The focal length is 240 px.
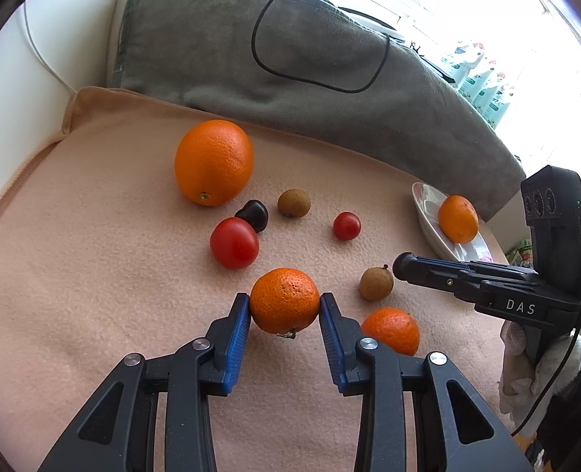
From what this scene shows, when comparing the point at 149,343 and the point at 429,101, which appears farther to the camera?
the point at 429,101

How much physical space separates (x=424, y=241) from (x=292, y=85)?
0.26 metres

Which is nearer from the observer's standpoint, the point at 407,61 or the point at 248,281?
the point at 248,281

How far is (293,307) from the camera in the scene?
10.4 cm

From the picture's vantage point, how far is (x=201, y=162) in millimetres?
149

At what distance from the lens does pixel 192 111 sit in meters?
0.25

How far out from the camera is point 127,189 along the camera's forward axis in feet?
0.52

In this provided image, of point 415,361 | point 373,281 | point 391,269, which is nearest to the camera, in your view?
point 415,361

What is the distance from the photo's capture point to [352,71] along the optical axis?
233 millimetres

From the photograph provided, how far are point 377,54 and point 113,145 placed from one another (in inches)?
12.81

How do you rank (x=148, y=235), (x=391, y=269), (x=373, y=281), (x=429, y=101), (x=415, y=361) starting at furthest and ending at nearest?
(x=429, y=101)
(x=391, y=269)
(x=373, y=281)
(x=148, y=235)
(x=415, y=361)

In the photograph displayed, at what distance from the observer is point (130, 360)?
0.06 metres

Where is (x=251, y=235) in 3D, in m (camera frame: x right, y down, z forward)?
(-0.025, -0.001, 0.149)

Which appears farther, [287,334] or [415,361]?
[287,334]

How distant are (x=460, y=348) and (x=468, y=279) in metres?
0.11

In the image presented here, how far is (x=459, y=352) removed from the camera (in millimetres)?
164

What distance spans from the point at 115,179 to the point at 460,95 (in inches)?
18.37

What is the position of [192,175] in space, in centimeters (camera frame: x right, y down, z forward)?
(-6.8, -4.2, 15.1)

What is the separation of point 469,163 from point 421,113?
181mm

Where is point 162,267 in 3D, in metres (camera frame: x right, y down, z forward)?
(-0.081, 0.020, 0.133)

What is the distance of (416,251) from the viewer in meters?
0.24

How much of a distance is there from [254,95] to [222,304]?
247 millimetres

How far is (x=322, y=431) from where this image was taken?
3.82 inches
